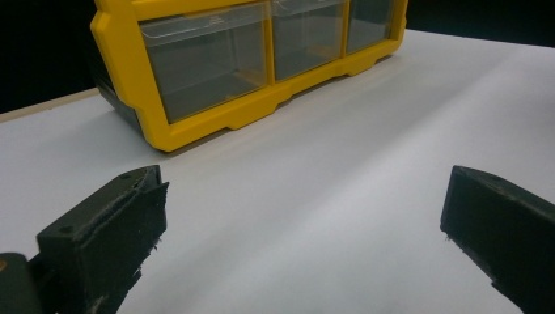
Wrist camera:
Is the point at 498,66 located more distant from the camera compared to the point at 187,25?
A) Yes
B) No
Answer:
A)
between the point at 343,157 and the point at 286,24 which is further from camera
A) the point at 286,24
B) the point at 343,157
Answer:
A)
Depth reading at the point at 143,68?
A) 38.8 centimeters
B) 5.1 centimeters
C) 19.8 centimeters
D) 10.1 centimeters
Answer:
C)
Depth estimate for the point at 39,204, please.
A) 44.7 centimeters
B) 21.2 centimeters
C) 94.3 centimeters
D) 10.0 centimeters
Answer:
B)
